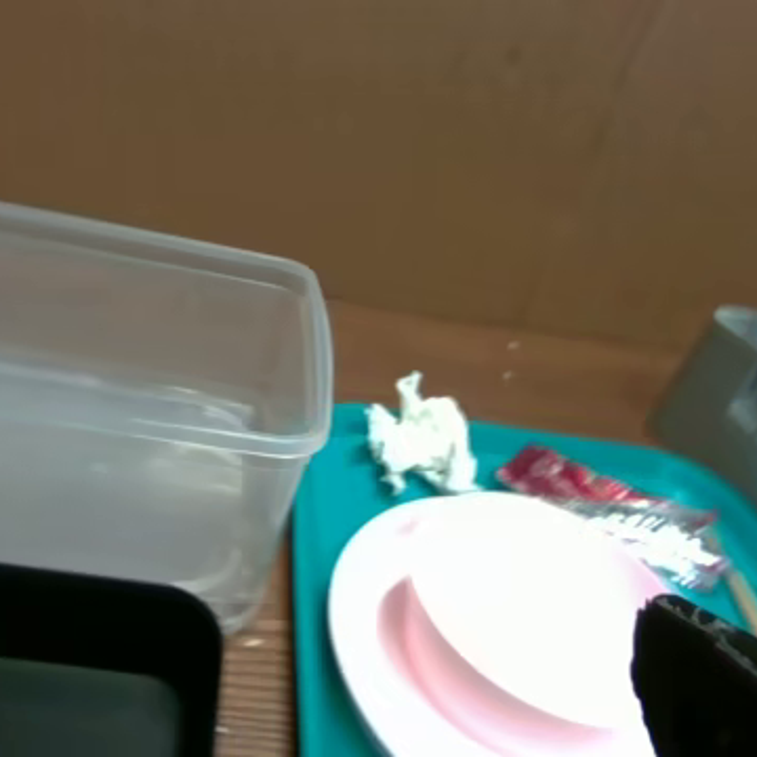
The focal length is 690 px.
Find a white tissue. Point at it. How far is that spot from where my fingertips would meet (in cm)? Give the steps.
Where the fingertips would meet: at (305, 622), depth ≈ 9.5 cm
White tissue: at (419, 442), depth ≈ 40.5 cm
Forward = object depth - fingertip depth = 40.5 - 9.5 = 31.0 cm
Right of the fingertips ≈ 6.5 cm
Down from the fingertips ≈ 0.3 cm
Total distance = sqrt(forward^2 + right^2 + down^2) = sqrt(31.0^2 + 6.5^2 + 0.3^2) = 31.7 cm
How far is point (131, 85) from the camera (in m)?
0.53
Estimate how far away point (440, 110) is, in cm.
55.5
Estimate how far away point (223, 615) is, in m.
0.29
